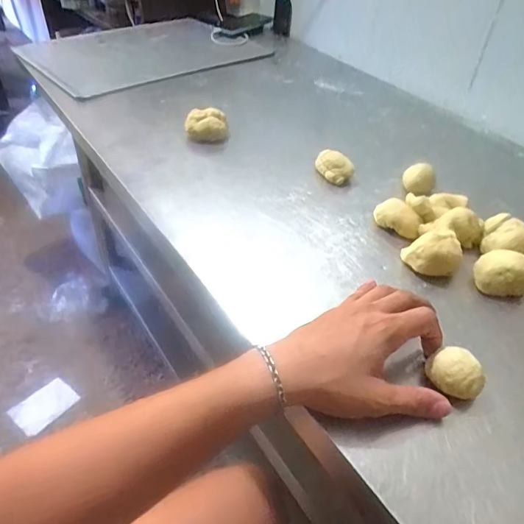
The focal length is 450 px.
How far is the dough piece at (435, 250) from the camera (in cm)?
48.7
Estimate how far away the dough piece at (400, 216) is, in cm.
54.5
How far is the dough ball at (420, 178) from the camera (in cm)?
60.0
